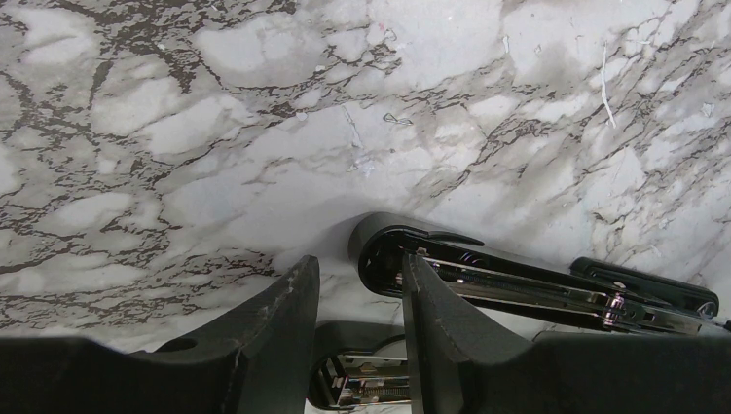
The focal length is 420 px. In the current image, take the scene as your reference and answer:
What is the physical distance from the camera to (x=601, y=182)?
0.703ft

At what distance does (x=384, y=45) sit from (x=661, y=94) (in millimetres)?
158

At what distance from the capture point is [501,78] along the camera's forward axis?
175 mm

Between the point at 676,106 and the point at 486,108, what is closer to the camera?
the point at 486,108

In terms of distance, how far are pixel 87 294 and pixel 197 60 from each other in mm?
85

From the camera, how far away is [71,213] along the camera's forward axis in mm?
134

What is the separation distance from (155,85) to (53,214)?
5.1 centimetres

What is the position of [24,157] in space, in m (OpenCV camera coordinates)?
(-0.099, -0.014, 0.126)

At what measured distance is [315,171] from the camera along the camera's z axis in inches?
6.23

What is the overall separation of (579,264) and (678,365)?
21.3 cm

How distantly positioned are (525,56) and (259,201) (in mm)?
124

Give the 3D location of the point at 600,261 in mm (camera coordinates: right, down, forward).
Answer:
(132, 31, 230)

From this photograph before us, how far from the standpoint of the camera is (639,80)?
0.668 ft

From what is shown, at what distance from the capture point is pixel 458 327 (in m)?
0.082

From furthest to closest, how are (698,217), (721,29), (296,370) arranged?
(698,217) > (721,29) > (296,370)

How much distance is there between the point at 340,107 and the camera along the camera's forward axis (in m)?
0.154

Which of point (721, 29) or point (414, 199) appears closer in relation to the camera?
point (414, 199)

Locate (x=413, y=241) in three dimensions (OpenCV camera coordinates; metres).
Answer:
(0.017, 0.012, 0.152)

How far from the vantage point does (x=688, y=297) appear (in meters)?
0.256

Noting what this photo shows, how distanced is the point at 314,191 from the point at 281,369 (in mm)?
87

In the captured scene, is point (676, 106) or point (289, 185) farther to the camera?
point (676, 106)

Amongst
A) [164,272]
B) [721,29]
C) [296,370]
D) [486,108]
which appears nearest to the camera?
[296,370]

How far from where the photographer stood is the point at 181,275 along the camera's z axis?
152mm
